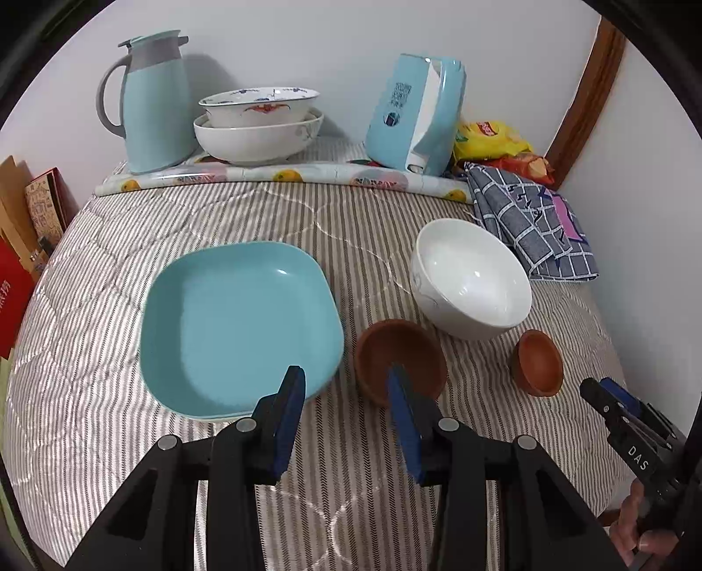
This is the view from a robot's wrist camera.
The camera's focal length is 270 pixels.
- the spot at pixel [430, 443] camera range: 73 mm
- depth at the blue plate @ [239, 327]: 199 mm
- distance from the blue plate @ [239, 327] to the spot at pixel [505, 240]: 350 mm
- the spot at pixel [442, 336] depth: 241 mm
